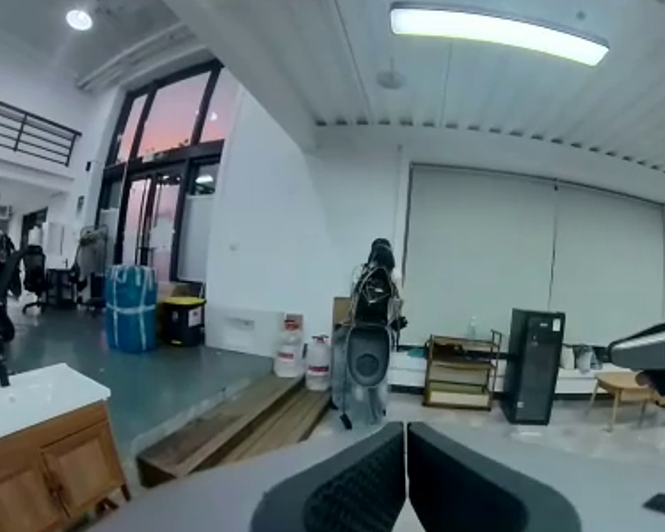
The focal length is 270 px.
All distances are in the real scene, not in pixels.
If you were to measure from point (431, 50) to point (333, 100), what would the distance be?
114.1 centimetres

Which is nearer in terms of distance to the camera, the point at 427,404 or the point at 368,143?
the point at 427,404

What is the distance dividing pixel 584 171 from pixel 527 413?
2.826 meters

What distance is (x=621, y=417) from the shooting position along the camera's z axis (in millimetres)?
1460

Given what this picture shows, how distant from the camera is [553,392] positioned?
168.0cm

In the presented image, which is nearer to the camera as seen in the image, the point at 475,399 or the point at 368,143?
the point at 475,399

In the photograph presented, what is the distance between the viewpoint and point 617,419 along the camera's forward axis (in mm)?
1444

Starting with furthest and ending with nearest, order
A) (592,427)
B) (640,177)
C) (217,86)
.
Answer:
(217,86) > (640,177) > (592,427)

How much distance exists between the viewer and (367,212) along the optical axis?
292.7 cm

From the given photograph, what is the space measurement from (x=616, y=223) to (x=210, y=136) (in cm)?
596.9

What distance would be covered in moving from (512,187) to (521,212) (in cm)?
32.3

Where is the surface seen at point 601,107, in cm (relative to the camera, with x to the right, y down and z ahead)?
(220.9, -152.2, 144.3)

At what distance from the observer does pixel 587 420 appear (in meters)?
1.570

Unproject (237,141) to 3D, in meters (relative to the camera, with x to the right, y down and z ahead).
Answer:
(-1.297, -1.633, 3.513)

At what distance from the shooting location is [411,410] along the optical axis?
2.255m

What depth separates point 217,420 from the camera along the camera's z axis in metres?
1.671

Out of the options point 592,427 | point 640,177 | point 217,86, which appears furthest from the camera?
point 217,86

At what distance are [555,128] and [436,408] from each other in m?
3.184

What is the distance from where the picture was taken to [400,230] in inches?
110.78

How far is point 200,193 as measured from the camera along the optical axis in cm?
416.7

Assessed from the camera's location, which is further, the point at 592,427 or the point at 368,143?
the point at 368,143

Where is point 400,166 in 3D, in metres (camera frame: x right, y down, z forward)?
(0.716, -1.123, 2.857)

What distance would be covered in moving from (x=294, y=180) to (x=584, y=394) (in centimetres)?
425.0
